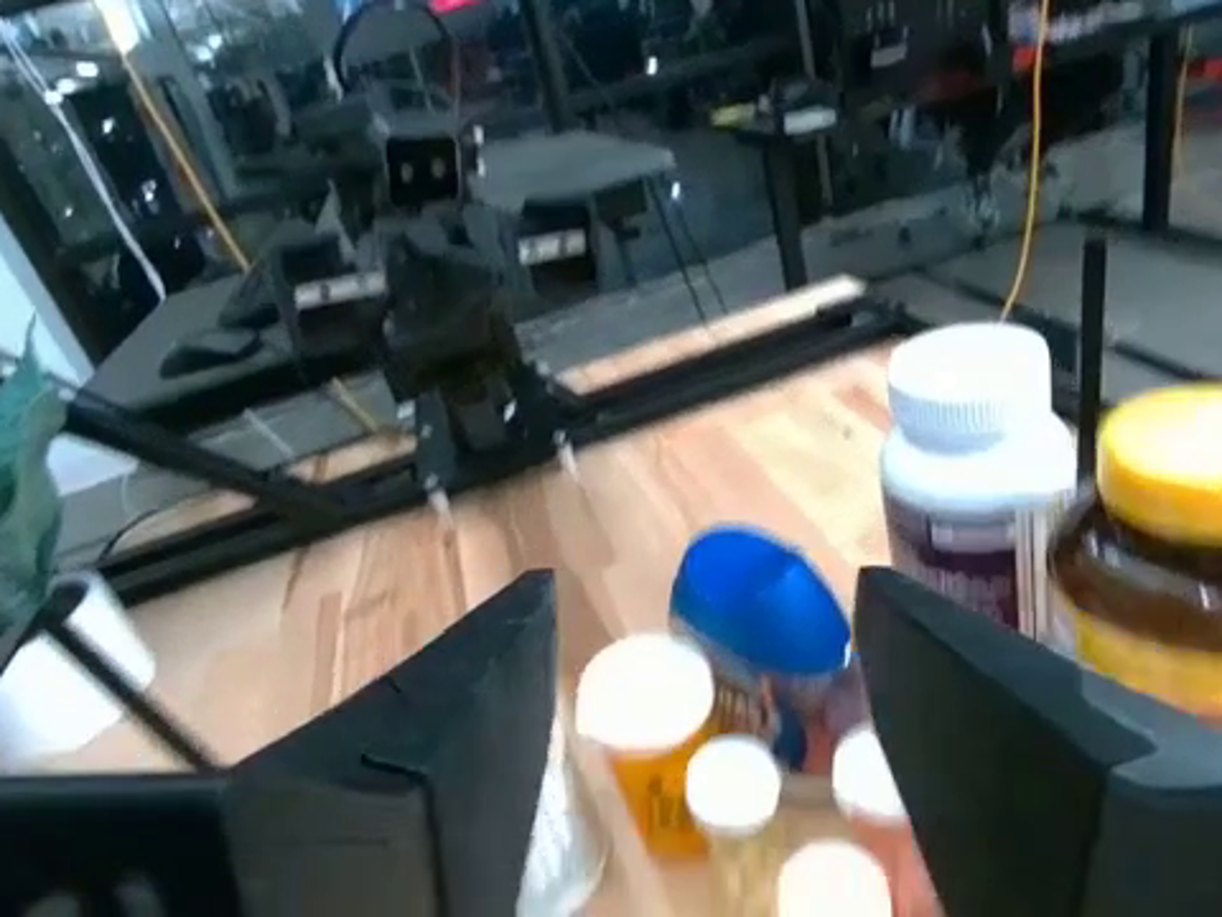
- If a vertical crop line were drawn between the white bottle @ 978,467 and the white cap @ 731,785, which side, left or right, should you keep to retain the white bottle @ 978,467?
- right
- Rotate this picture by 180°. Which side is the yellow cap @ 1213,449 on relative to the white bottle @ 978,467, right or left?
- left
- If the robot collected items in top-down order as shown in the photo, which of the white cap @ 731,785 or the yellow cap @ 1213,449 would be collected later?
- the white cap
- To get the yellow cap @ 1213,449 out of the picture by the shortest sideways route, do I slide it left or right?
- right
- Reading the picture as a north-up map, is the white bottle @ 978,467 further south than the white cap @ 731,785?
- no
